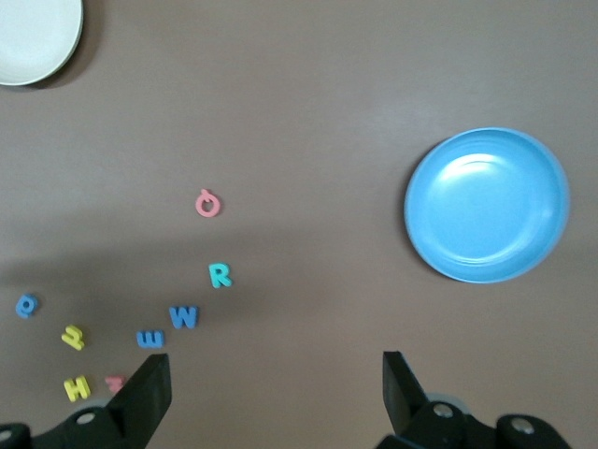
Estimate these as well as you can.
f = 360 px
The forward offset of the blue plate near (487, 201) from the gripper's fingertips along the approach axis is 12.3 inches.
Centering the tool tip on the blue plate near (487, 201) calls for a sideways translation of 10.1 inches right.
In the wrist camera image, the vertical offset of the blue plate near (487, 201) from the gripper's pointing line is 2.2 inches up.
